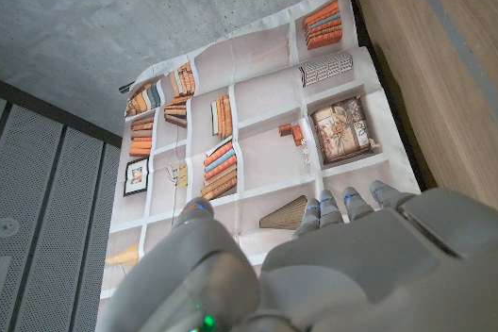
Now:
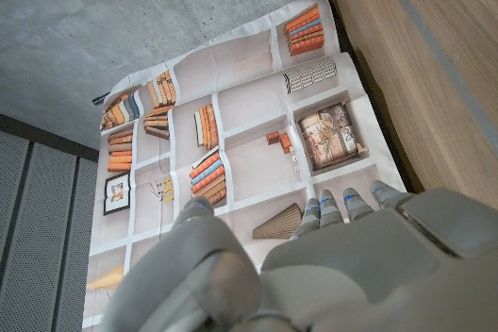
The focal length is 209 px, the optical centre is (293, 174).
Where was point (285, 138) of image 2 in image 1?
[297, 130]
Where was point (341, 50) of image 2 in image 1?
[359, 44]
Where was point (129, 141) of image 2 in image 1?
[150, 128]
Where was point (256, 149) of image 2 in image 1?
[268, 140]
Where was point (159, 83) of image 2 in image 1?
[180, 74]
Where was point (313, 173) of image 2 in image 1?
[323, 166]
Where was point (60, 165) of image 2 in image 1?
[89, 149]
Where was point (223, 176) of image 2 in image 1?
[234, 165]
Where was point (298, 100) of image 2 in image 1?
[313, 93]
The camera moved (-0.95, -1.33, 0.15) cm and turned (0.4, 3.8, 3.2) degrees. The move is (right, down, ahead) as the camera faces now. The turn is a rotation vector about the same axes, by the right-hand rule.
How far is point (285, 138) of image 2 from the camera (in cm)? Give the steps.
Same point in image 1: (297, 130)
Lens distortion: small
Without the rotation = (297, 130) rotated by (-0.4, -3.8, -3.2) degrees = (281, 132)
Disparity in y = 132 - 138 = -6 px, too small to triangulate
Depth by eye ≈ 52.1 cm
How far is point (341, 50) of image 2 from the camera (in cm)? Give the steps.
Same point in image 1: (359, 44)
Lens distortion: small, but non-square pixels can throw off triangulation
Depth by eye ≈ 62.7 cm
